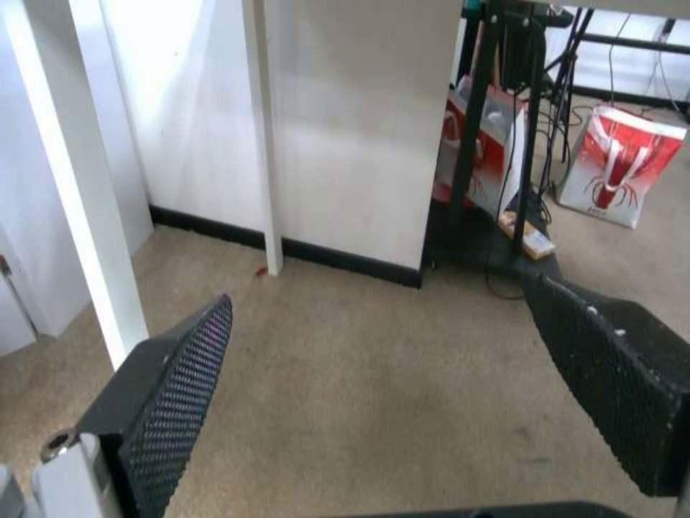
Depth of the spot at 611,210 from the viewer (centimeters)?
134.2 cm
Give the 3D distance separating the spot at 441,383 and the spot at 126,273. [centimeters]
66.7 cm
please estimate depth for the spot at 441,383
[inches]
32.6 in
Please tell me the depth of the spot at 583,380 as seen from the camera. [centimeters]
8.8 cm
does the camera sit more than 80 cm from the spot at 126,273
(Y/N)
N
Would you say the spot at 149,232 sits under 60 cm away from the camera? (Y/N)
N
